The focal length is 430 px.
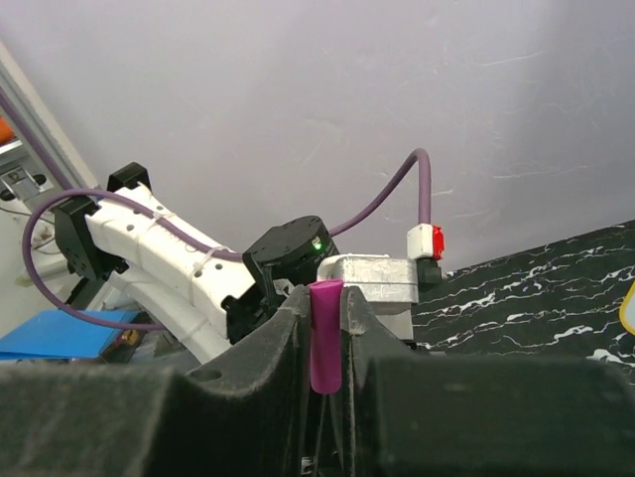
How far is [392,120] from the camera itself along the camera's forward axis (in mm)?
674

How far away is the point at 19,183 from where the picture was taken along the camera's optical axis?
0.852m

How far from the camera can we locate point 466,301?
27.28 inches

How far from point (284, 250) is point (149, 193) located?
0.746 feet

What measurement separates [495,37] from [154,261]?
553 millimetres

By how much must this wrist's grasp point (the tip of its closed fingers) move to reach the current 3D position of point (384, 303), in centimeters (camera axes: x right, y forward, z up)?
(2.9, 5.5, -1.2)

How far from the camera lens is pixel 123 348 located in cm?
90.1

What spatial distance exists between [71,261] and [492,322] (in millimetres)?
565

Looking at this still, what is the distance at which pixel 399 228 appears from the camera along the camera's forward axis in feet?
2.527

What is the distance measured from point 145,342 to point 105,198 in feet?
1.872

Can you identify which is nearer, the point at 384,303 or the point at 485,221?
the point at 384,303

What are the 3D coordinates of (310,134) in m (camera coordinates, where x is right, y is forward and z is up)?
(-0.011, 0.688, 0.164)

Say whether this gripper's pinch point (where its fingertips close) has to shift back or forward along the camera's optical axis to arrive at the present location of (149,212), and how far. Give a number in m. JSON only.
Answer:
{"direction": "forward", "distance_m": 0.274}

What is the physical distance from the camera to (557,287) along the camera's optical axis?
2.123 ft

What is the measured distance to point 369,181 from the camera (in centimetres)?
72.6

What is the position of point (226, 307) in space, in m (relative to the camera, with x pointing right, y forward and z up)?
(-0.076, 0.368, -0.058)

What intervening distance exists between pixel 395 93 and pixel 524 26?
20.6 cm

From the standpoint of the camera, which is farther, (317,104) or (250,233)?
(250,233)

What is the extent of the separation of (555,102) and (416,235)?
0.571 m

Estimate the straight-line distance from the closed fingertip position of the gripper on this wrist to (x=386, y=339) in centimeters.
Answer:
5.8

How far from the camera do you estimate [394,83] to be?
0.646 meters

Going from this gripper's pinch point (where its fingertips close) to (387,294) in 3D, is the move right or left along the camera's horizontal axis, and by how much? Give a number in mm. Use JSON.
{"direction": "right", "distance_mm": 30}

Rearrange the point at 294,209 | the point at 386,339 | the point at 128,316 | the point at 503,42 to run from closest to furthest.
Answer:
1. the point at 386,339
2. the point at 503,42
3. the point at 294,209
4. the point at 128,316

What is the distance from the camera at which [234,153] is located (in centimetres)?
70.7

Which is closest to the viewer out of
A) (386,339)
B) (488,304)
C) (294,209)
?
(386,339)

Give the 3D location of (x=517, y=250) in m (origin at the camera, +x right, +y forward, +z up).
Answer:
(0.365, 0.759, -0.023)

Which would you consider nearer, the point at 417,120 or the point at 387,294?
the point at 387,294
